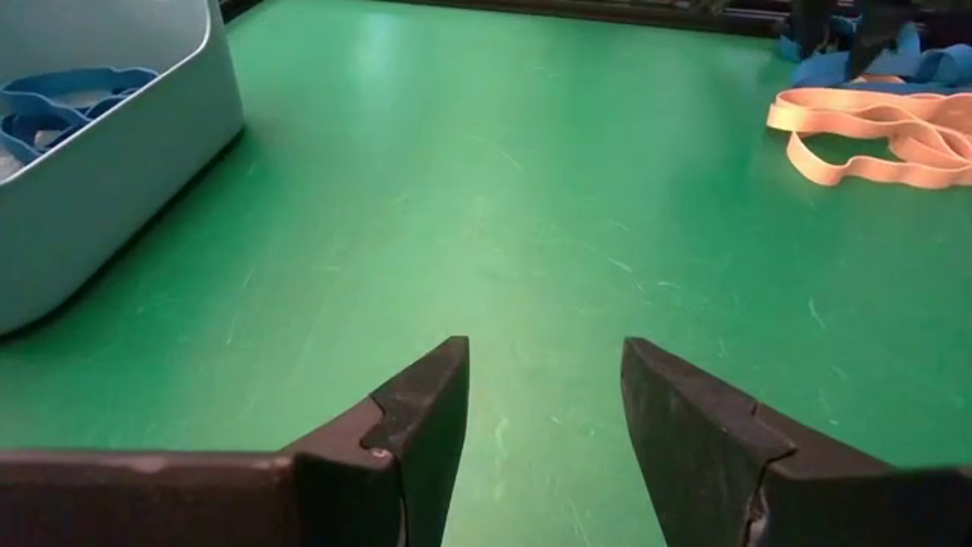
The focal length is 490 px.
* **the teal basket @ [79, 199] L-R distance from jaws:** 22.4 cm left
* **the teal basket @ [79, 199] depth along approach from fingertips:** 15.5 cm
